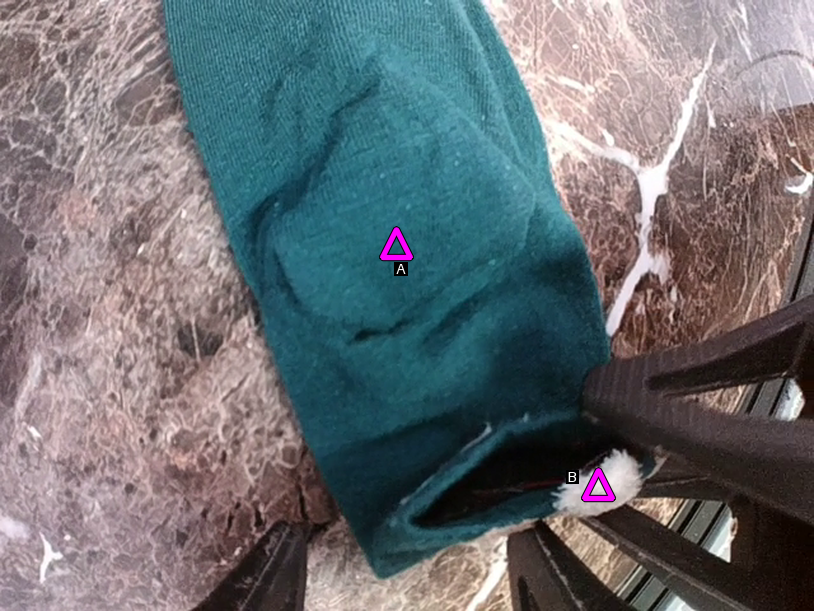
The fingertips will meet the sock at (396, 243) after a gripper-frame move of 0.1 inches left, 2.4 inches up and 0.9 inches forward.
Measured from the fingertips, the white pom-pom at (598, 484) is 1.7 inches away.
